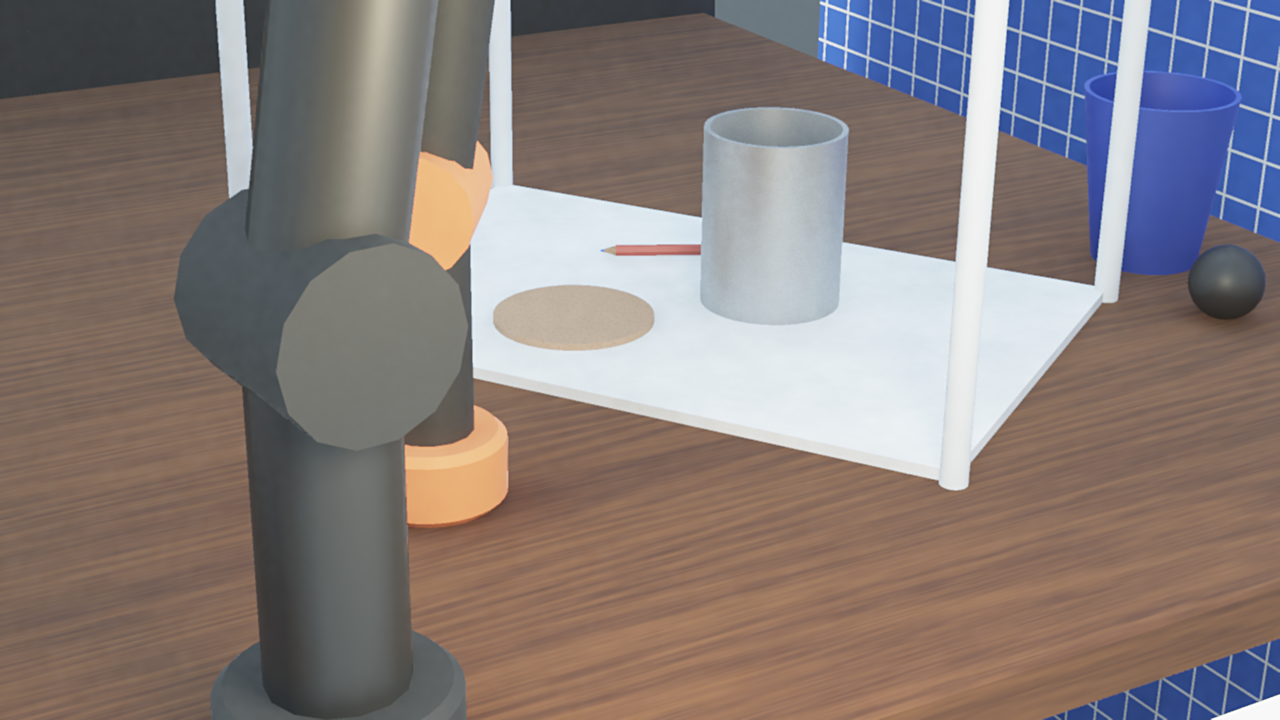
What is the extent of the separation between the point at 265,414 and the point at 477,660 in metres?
0.185

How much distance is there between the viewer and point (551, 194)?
4.390 ft

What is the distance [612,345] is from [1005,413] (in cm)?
21.4

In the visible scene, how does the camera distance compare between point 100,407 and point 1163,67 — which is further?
point 1163,67

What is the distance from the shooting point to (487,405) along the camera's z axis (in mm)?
1041

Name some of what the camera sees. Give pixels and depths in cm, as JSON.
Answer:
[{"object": "ball", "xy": [1226, 282], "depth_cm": 113.8}, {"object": "coaster", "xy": [573, 317], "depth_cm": 112.7}]

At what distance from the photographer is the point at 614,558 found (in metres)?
0.892

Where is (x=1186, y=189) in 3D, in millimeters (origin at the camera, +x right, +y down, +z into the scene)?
(323, -101, 1203)

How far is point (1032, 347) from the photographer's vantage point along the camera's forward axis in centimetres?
110.5

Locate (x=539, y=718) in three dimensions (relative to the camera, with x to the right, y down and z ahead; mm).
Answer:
(-38, 136, 775)

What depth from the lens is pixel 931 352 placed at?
109.7cm

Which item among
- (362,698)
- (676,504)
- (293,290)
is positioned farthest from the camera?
(676,504)

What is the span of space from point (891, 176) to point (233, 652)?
719 millimetres

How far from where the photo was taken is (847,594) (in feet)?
2.840

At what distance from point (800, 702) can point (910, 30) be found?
1.127m

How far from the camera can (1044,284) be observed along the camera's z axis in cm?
119.5

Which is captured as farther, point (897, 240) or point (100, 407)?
point (897, 240)

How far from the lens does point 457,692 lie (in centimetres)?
73.0
